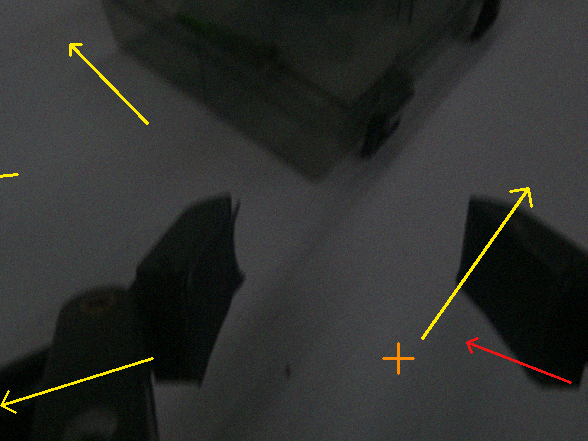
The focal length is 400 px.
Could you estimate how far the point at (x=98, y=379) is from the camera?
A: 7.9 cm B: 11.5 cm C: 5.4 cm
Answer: C
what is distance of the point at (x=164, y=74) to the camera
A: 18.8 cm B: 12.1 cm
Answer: A
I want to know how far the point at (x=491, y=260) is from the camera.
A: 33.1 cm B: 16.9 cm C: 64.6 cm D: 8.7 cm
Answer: D
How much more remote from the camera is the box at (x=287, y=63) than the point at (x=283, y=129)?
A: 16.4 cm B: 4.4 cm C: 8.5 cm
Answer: B
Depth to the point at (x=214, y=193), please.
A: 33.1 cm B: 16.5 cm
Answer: B
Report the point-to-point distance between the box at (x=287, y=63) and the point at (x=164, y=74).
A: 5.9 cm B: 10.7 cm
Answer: A
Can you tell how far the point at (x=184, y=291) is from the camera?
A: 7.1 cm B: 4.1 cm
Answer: A
